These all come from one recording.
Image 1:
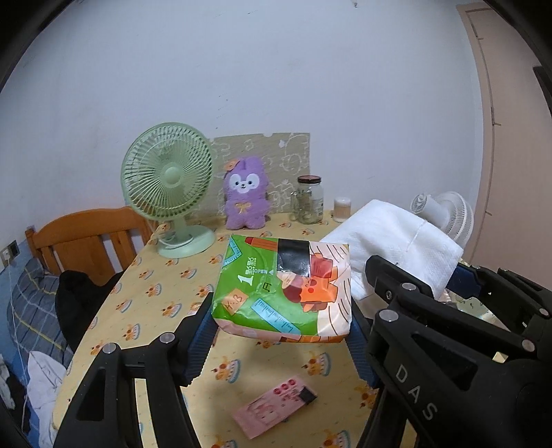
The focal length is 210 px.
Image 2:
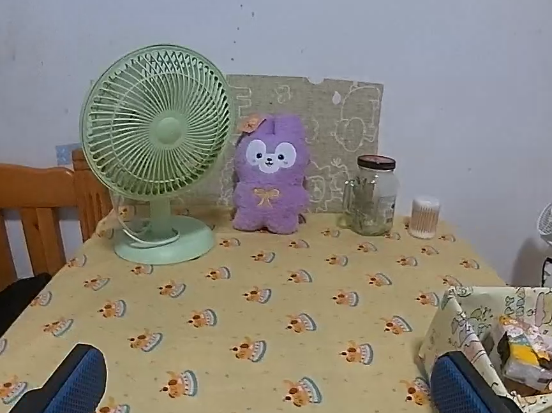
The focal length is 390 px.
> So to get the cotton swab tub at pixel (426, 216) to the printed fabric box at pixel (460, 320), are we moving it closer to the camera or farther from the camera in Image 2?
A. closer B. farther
A
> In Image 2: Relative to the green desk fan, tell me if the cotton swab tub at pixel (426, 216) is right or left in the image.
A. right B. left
A
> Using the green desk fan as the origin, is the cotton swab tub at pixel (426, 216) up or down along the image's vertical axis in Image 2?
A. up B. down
B
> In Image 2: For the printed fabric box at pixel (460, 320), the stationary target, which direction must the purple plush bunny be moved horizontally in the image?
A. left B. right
B
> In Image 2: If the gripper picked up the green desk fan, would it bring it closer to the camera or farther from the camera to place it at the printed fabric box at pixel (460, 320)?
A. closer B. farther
A
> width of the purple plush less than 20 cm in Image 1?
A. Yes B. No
A
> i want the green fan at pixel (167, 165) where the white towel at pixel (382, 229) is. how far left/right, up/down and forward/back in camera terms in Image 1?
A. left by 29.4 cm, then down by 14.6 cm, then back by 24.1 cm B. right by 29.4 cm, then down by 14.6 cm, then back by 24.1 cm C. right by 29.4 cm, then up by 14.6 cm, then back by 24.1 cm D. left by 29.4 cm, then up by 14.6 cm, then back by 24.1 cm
B
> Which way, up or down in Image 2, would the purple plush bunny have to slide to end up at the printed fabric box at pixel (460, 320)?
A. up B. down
B
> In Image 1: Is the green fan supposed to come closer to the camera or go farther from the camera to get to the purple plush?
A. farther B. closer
A
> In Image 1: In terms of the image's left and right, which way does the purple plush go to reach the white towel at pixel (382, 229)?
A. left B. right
B
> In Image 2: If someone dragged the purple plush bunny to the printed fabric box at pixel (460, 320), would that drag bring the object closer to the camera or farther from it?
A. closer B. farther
A
